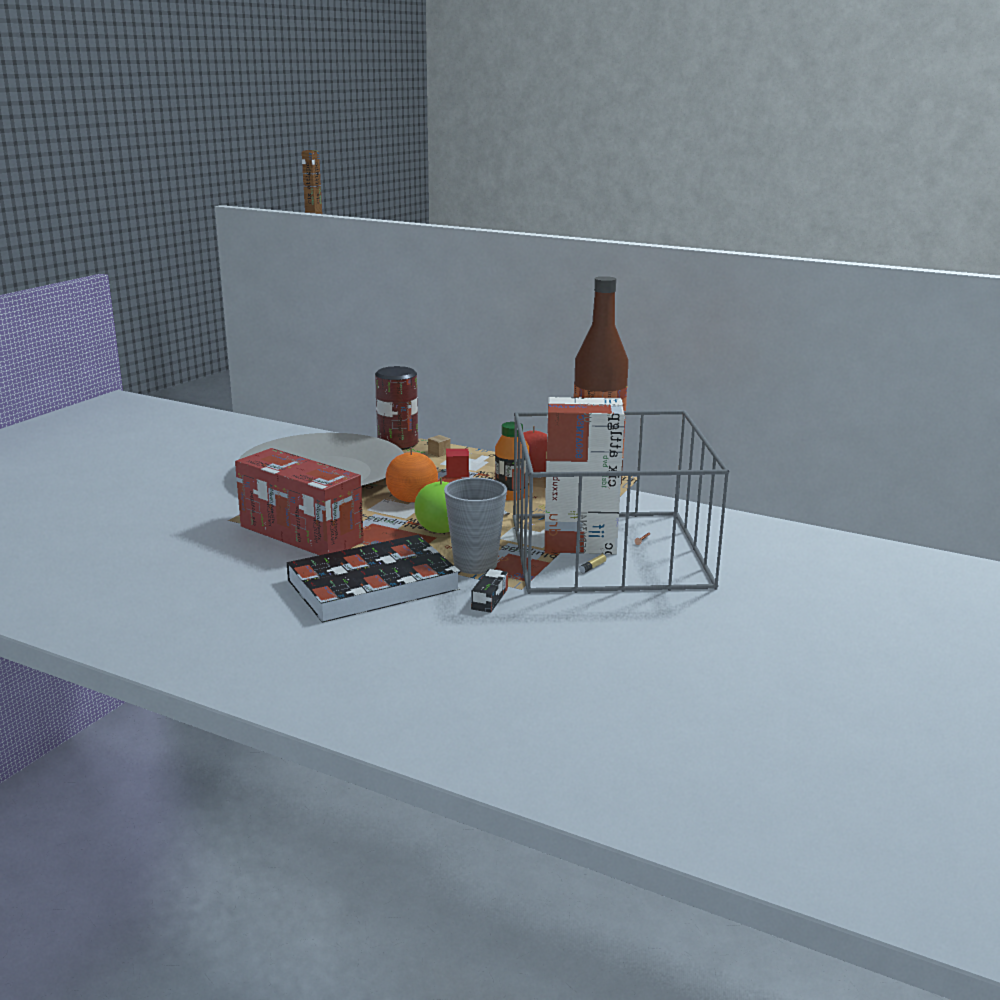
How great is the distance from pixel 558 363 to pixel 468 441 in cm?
25.8

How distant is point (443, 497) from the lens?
1404 mm

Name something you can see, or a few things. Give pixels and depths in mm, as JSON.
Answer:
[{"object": "cup", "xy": [475, 522], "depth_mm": 1292}, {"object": "battery", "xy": [592, 563], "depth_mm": 1337}]

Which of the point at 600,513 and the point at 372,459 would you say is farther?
the point at 372,459

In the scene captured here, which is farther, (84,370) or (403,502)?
(84,370)

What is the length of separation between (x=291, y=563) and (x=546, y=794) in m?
0.492

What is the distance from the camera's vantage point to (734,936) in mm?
1632

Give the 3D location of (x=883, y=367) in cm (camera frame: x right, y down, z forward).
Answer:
(59.2, -20.5, 168.0)

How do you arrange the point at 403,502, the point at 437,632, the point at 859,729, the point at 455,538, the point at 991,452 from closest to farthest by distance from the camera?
1. the point at 859,729
2. the point at 437,632
3. the point at 455,538
4. the point at 403,502
5. the point at 991,452

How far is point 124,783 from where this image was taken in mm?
1957

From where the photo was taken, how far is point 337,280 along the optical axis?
2.108 m

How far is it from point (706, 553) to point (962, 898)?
57.2cm

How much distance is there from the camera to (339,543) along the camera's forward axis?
4.499ft

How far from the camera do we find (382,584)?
124.5cm

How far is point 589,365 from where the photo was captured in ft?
4.970

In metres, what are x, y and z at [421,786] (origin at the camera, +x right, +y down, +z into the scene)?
(-0.069, 0.250, 0.951)

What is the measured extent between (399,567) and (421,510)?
0.142 m

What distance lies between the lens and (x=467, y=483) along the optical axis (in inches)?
52.95
